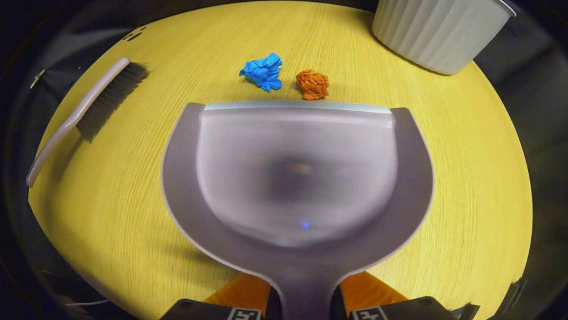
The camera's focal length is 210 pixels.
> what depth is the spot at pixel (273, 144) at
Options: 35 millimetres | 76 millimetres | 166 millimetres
166 millimetres
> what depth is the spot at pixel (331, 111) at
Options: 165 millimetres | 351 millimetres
165 millimetres
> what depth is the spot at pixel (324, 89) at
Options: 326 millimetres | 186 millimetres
186 millimetres
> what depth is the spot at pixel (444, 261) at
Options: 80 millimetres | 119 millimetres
119 millimetres
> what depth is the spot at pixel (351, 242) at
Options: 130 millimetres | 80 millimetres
130 millimetres
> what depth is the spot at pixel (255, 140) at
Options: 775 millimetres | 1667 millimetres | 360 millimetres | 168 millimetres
168 millimetres
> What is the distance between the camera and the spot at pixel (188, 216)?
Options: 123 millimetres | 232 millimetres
123 millimetres
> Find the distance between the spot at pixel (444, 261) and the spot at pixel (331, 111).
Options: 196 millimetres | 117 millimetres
196 millimetres
